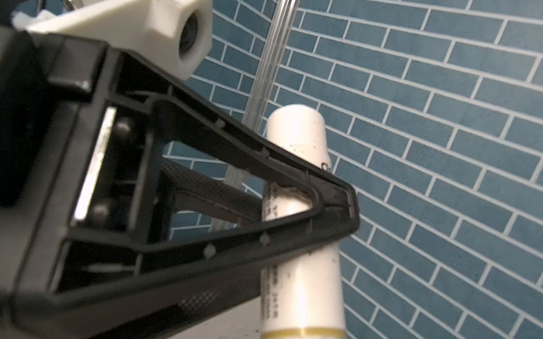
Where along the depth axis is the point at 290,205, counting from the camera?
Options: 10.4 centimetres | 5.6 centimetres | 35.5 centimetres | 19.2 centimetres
10.4 centimetres
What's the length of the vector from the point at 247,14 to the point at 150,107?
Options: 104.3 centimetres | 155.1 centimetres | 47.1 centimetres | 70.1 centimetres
70.1 centimetres
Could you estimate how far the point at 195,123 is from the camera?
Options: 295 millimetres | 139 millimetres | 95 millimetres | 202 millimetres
95 millimetres
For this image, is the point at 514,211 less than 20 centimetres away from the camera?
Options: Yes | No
No
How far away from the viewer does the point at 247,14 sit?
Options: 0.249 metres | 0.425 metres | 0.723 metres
0.723 metres
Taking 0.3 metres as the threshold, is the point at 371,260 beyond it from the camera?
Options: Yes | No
Yes
